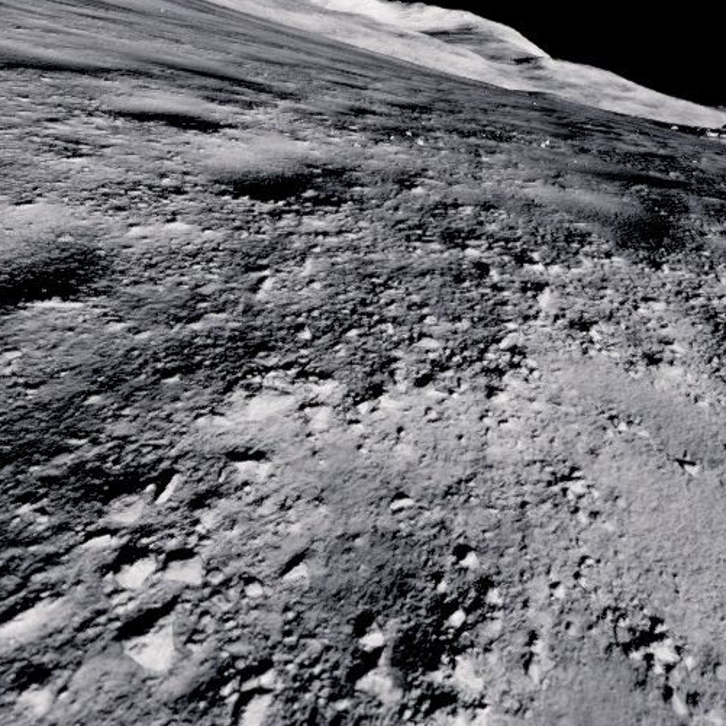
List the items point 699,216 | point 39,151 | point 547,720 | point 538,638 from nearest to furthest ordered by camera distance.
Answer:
1. point 547,720
2. point 538,638
3. point 39,151
4. point 699,216

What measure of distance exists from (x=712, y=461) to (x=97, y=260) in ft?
6.56

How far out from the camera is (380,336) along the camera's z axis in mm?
1496

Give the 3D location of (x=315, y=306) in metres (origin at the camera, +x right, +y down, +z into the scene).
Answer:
(-0.16, -0.19, 1.59)

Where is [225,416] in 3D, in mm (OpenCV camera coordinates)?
(-332, 131, 1128)

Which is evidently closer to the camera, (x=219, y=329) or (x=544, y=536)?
(x=544, y=536)

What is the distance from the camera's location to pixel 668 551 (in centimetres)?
102

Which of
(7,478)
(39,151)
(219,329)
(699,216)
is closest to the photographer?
(7,478)

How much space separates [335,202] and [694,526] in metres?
2.08

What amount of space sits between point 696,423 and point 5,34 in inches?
212

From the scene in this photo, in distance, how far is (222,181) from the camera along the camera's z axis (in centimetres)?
237

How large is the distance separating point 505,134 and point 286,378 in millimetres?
5162

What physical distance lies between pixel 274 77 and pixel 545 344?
5126mm

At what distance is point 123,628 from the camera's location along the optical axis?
2.42ft

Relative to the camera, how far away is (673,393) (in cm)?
150

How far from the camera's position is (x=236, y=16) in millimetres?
15526

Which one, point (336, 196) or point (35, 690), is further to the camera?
point (336, 196)

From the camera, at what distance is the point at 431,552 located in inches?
36.7

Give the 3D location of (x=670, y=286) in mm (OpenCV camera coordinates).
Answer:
(1458, -362, 2175)

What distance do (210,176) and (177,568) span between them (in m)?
2.08

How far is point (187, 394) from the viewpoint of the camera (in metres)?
1.17

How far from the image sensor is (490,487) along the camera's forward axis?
1.09m

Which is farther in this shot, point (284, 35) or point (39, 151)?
point (284, 35)
